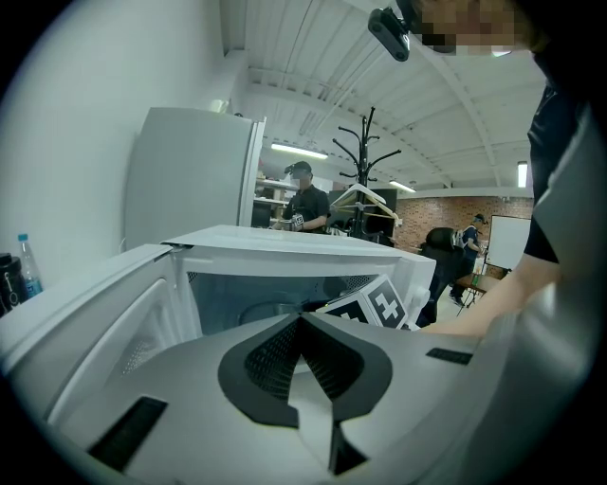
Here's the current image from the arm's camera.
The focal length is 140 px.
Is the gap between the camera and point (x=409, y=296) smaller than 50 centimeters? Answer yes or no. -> yes
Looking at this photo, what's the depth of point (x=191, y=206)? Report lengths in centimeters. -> 45.9 centimeters
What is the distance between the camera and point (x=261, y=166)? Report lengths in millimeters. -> 2953 millimeters
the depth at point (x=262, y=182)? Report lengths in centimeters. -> 272.1 centimeters
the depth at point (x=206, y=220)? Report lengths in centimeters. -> 49.7 centimeters
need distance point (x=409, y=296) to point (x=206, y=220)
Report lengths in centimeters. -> 66.0 centimeters
